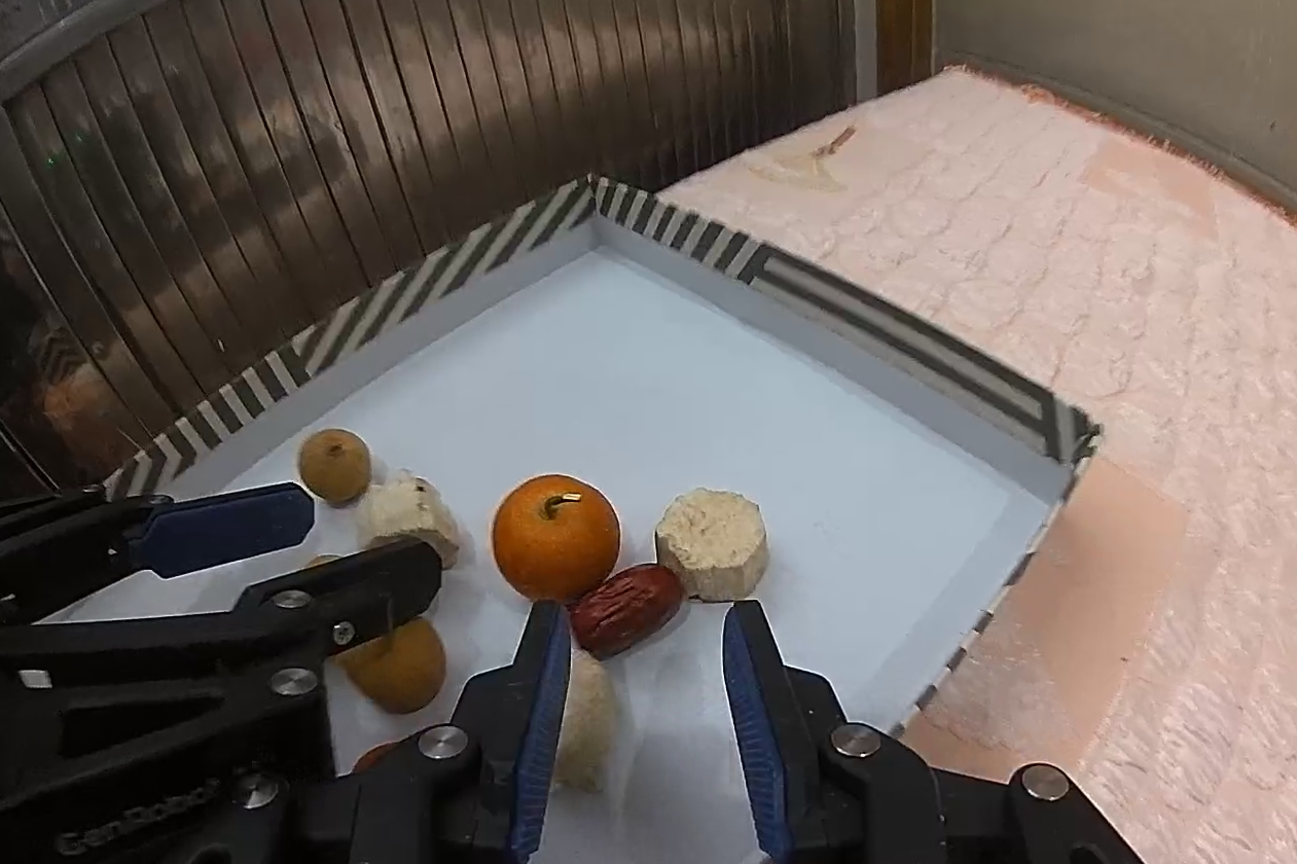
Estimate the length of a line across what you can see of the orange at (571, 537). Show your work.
Real size ≈ 3.1 cm
Opposite edges: (492, 537), (619, 537)
Apparent size = 619 − 492 = 127 px
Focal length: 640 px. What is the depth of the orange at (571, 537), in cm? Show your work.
Depth = focal length × real size / apparent size = 640 × 3.1 / 127 = 15.6 cm
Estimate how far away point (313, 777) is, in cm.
7.6
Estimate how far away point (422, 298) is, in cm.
23.5
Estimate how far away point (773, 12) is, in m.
0.473
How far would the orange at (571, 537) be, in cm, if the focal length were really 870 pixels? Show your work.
Depth = focal length × real size / apparent size = 870 × 3.1 / 127 = 21.2 cm
